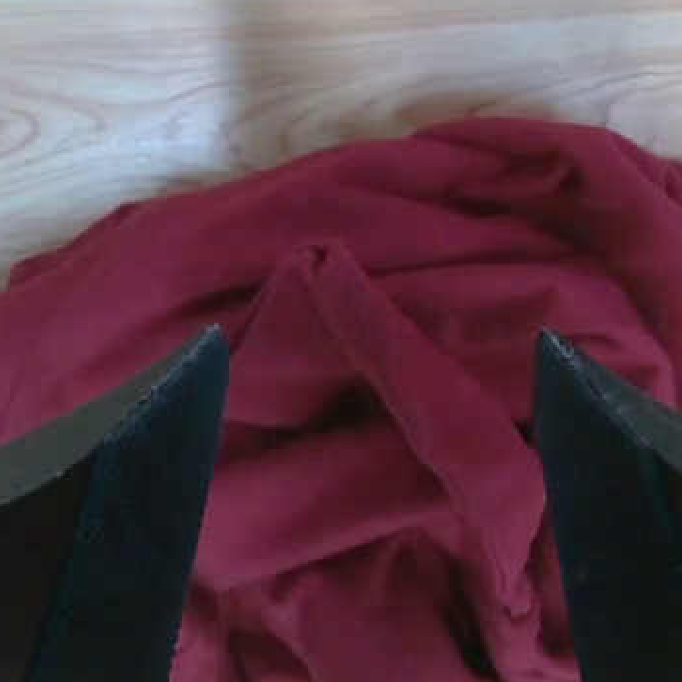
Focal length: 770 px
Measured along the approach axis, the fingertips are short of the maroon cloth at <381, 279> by 1.5 inches.
